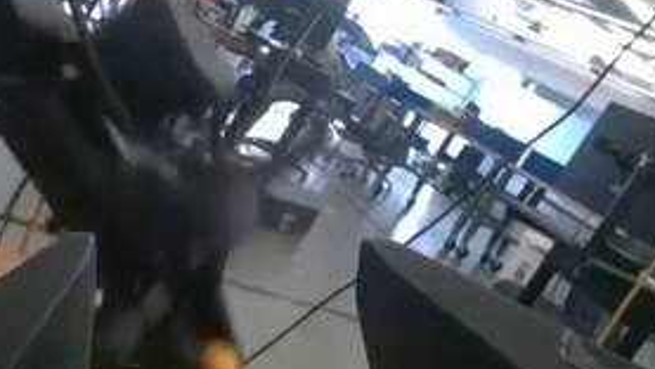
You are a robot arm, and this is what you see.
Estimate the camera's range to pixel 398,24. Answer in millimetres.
Pixel 398,24 appears at a camera distance of 5187 mm.
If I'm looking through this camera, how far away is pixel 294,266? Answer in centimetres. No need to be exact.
The camera sees pixel 294,266 at a depth of 429 cm.
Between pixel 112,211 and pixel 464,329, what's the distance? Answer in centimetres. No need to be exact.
Pixel 464,329 lies at a distance from pixel 112,211 of about 34 cm.
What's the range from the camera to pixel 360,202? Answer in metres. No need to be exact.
Pixel 360,202 lies at roughly 5.21 m from the camera.
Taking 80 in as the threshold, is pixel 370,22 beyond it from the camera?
Yes.
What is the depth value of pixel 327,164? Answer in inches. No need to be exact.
The distance from the camera to pixel 327,164 is 205 in.
